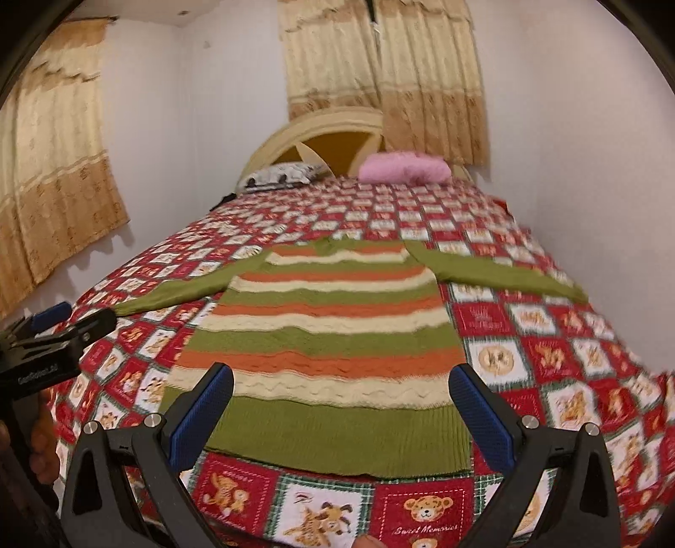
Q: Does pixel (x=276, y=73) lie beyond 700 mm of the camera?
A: yep
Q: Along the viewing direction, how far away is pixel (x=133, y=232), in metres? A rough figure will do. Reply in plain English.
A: In this image, the depth of pixel (x=133, y=232) is roughly 1.51 m.
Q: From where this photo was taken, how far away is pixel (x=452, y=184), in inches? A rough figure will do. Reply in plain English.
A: In this image, the depth of pixel (x=452, y=184) is roughly 51 in.
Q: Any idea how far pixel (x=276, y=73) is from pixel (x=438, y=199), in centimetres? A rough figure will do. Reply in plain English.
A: The estimated distance from pixel (x=438, y=199) to pixel (x=276, y=73) is 173 cm.
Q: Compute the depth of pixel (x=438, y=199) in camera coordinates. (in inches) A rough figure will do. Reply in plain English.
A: Pixel (x=438, y=199) is at a depth of 41 in.
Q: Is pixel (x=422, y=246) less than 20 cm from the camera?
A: nope
